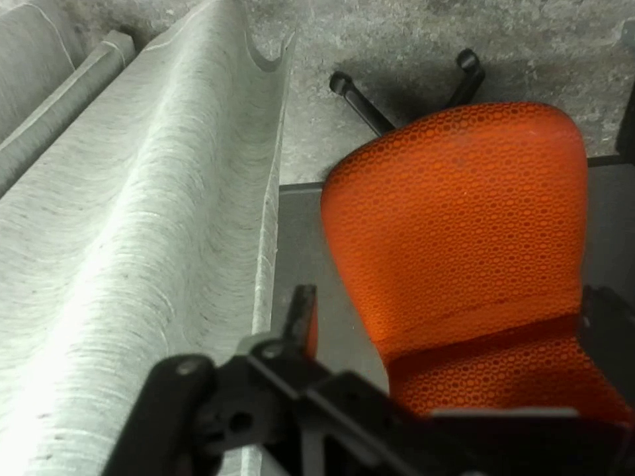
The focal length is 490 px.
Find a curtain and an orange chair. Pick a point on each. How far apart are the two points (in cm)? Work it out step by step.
Curtain: at (145, 198), depth ≈ 44.4 cm
Orange chair: at (468, 212), depth ≈ 92.4 cm
Offset in the image plane ≈ 41.0 cm
Depth offset = 92.4 − 44.4 = 48.0 cm
Distance = √(offset in the image plane² + depth offset²) = √(41.0² + 48.0²) = 63.1 cm
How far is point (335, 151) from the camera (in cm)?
147.1
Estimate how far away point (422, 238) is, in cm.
94.6
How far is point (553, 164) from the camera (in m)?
0.88
